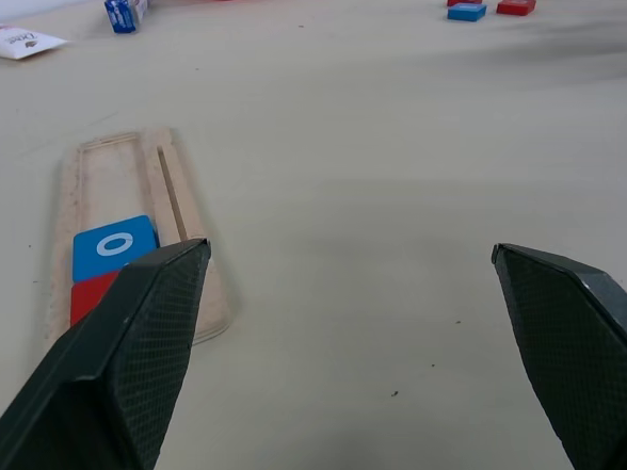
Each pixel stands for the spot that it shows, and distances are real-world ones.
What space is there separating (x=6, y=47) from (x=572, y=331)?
52.1 centimetres

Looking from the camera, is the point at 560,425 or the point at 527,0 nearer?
the point at 560,425

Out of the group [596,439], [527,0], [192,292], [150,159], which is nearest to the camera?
[596,439]

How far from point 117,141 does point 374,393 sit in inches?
9.03

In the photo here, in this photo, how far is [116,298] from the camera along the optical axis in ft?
0.225

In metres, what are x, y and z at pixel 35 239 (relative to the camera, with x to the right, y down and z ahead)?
(-0.132, 0.002, 0.201)

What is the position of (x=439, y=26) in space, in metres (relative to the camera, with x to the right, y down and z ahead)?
(0.122, -0.202, 0.396)

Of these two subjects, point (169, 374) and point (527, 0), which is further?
point (527, 0)

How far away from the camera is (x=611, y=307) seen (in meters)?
0.065

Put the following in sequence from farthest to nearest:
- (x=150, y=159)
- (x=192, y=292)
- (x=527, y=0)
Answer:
(x=527, y=0)
(x=150, y=159)
(x=192, y=292)

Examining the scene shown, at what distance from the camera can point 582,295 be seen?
0.226ft

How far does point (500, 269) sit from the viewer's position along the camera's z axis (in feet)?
0.328

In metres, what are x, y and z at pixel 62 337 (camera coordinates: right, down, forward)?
(-0.038, 0.015, 0.063)

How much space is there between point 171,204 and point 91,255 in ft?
0.158

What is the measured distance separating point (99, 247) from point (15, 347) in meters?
0.047

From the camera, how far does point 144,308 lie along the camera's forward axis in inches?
2.65

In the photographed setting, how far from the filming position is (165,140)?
0.260m

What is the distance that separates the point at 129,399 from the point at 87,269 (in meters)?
0.122

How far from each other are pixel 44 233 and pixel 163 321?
0.166m

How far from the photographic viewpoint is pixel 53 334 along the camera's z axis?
15.6 centimetres

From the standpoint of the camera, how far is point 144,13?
20.07 inches

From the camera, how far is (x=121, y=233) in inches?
7.20

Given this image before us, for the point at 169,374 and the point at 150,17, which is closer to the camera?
the point at 169,374
